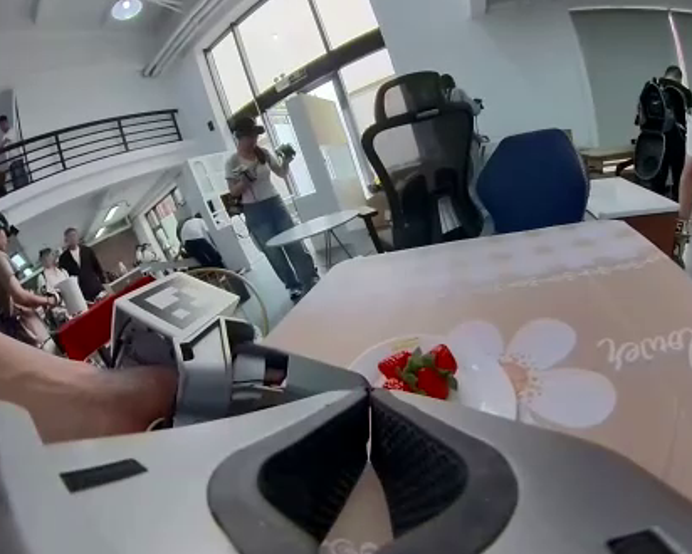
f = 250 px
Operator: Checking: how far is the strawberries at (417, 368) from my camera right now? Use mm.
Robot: The strawberries at (417, 368) sits about 190 mm away.
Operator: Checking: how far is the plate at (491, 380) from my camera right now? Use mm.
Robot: The plate at (491, 380) sits about 208 mm away.
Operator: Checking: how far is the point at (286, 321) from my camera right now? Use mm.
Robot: The point at (286, 321) sits about 458 mm away.
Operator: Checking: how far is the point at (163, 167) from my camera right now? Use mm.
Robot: The point at (163, 167) sits about 4269 mm away.
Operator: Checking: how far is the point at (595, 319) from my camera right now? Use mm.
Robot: The point at (595, 319) sits about 198 mm away.
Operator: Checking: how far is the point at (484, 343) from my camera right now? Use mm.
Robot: The point at (484, 343) sits about 249 mm away.
